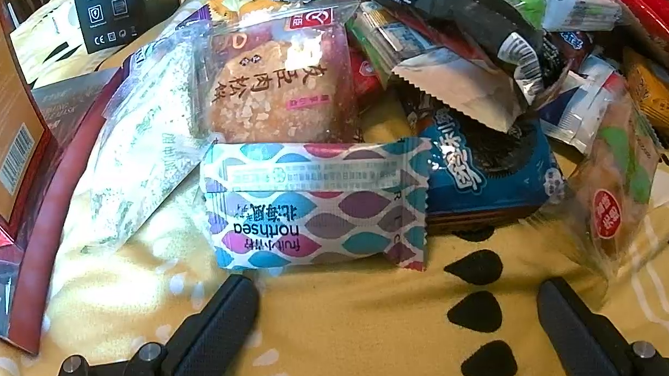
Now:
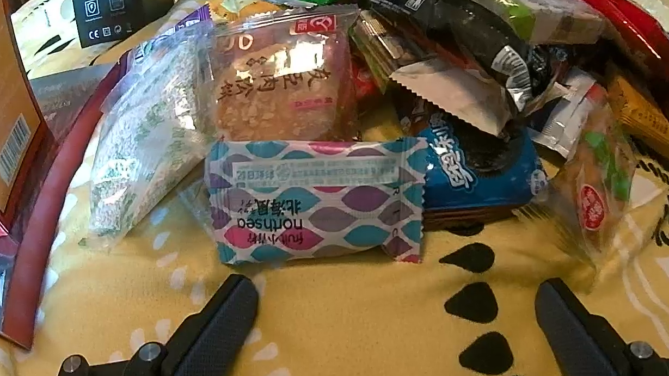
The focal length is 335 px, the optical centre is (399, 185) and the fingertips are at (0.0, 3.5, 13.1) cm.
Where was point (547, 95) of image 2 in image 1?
[561, 86]
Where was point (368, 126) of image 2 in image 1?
[372, 123]
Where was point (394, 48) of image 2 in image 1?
[397, 40]
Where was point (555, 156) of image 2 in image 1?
[572, 152]
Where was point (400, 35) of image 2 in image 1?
[402, 26]
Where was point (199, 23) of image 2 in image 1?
[197, 24]
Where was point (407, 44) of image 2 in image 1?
[410, 36]
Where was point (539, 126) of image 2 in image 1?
[555, 119]
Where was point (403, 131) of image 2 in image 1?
[409, 128]
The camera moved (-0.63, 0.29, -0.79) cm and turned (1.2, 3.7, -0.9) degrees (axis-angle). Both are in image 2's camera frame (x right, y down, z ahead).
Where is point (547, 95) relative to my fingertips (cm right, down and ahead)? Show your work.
In image 1: (561, 86)
Lens distortion: too large to triangulate
Depth by eye ≈ 14.6 cm
Right of the camera ≈ 7.2 cm
Down from the camera ≈ -4.3 cm
From the fingertips = (right, down, depth) - fingertips = (7.2, -4.3, 14.6) - (0.0, 3.5, 13.1) = (7.2, -7.8, 1.5) cm
Would the fingertips close on that exact spot? no
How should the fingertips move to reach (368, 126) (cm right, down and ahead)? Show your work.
In image 1: (372, 123)
Lens distortion: small
Corrected for the turn = (372, 123) rotated by (-1.2, -3.7, 0.9) degrees = (351, 129)
Parallax in x = 351 - 368 = -17 px
Pixels from centre = 351 - 399 = -48 px
Depth = (focal length × move right - pixels from centre × move ahead) / parallax = (335 × (-0.63) - (-48) × (-0.79)) / (-17) = (-211.05 - 37.92) / (-17) = -248.97 / (-17) = 14.6 cm
Right of the camera = (x - centre x) × depth / focal length = (368 - 399) × 14.6 / 335 = -1.4 cm
Down from the camera = (y - centre y) × depth / focal length = (126 - 185) × 14.6 / 335 = -2.6 cm
From the fingertips = (right, down, depth) - fingertips = (-1.4, -2.6, 14.6) - (0.0, 3.5, 13.1) = (-1.4, -6.1, 1.5) cm
Would the fingertips close on that exact spot? no
